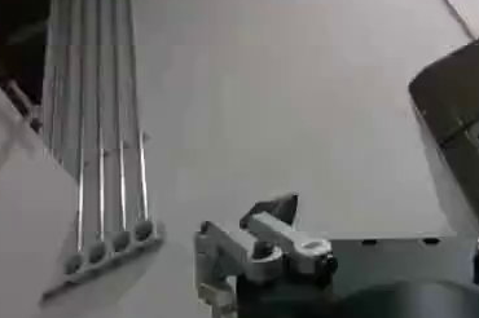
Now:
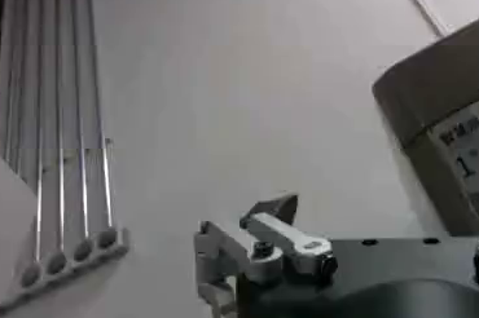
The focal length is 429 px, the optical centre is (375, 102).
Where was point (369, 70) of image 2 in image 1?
[403, 70]
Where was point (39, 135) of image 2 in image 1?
[81, 129]
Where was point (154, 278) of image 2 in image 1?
[188, 271]
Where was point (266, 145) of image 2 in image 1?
[296, 143]
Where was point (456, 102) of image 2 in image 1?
out of view
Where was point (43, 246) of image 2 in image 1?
[85, 236]
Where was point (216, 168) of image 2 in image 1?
[248, 165]
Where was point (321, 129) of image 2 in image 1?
[351, 129]
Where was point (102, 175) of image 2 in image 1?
[139, 169]
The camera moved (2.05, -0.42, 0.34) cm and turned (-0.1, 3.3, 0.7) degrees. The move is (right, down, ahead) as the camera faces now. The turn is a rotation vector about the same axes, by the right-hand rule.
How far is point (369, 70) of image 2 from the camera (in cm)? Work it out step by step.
Same point in image 1: (403, 70)
Lens distortion: small
Without the rotation = (403, 70) rotated by (0.1, -3.3, -0.7) degrees = (378, 69)
Shift in x = 378 − 369 = 9 px, too small to triangulate
Depth ≈ 178.9 cm
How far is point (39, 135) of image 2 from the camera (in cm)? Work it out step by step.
Same point in image 1: (81, 129)
Lens distortion: small
Without the rotation = (81, 129) rotated by (0.1, -3.3, -0.7) degrees = (44, 133)
Shift in x = 44 − 39 = 5 px, too small to triangulate
Depth ≈ 187.3 cm
